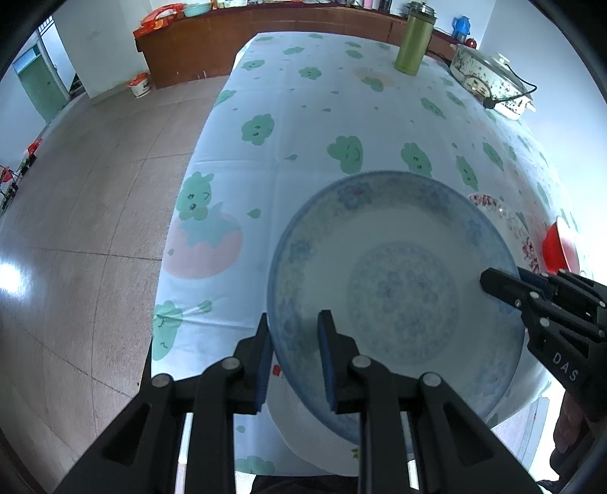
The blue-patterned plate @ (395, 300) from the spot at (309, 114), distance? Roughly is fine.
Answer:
about 28 cm
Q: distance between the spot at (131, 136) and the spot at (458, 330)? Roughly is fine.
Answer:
about 233 cm
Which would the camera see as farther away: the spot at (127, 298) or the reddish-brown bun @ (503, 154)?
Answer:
reddish-brown bun not visible
